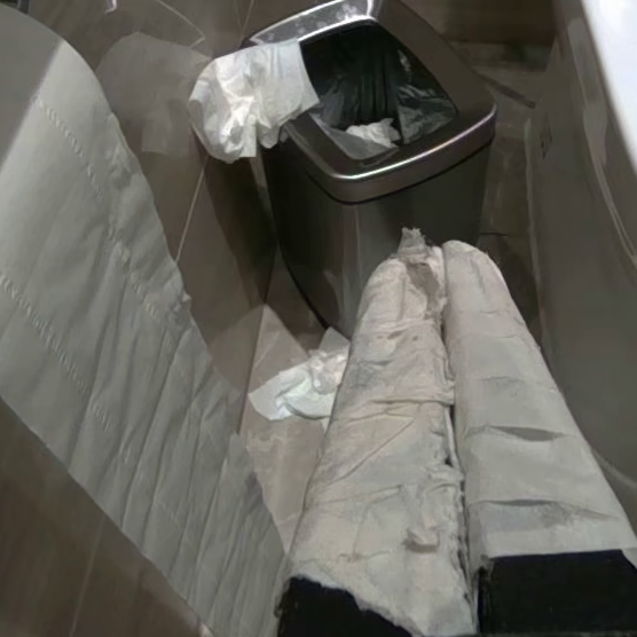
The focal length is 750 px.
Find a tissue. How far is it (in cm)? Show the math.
Pixel: (251, 91)
Opposite edges: (192, 122), (309, 80)
Apparent size = sqrt((309 - 192)**2 + (122 - 80)**2) = 124 px
True size ~ 10.6 cm
Depth = focal length * true size / apparent size = 750 * 10.6 / 124 = 64.1 cm
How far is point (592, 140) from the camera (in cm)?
53.7
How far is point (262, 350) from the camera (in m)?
0.898
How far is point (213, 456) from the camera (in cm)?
40.5
